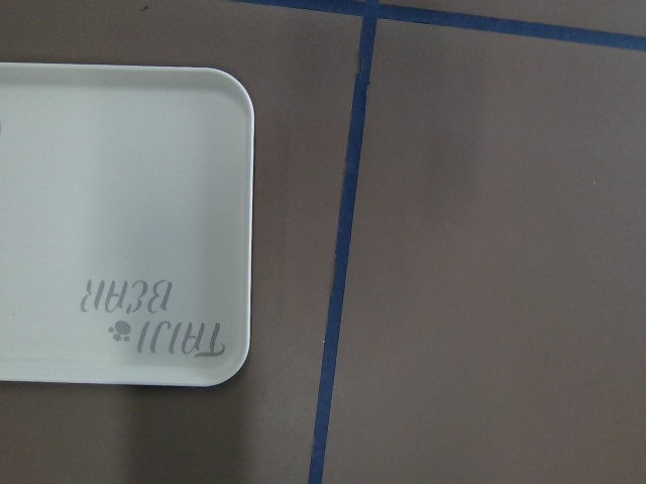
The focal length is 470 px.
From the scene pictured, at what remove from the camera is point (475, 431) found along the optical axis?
1.153 feet

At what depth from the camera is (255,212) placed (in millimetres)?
340

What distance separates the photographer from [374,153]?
0.339 meters

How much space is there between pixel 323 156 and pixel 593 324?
0.237m

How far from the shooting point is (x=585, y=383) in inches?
13.82

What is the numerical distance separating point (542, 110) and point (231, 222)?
0.241 meters

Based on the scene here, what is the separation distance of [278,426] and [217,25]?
0.295 m

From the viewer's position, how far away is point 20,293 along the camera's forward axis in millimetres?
339

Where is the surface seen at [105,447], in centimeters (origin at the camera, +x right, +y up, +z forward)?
(-16.3, -15.4, 34.6)

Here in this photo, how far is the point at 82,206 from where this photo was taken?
1.104 feet

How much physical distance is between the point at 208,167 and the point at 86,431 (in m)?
0.216

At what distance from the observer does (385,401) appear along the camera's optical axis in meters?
0.349

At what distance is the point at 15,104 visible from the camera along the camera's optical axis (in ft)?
1.088

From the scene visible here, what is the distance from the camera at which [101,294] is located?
1.115 ft

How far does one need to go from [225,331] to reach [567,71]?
31.4 cm

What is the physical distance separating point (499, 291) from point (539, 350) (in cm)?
5.4

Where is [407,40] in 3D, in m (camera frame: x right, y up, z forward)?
(0.060, 0.144, 0.336)

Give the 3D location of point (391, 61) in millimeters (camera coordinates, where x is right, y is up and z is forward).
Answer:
(48, 130, 336)
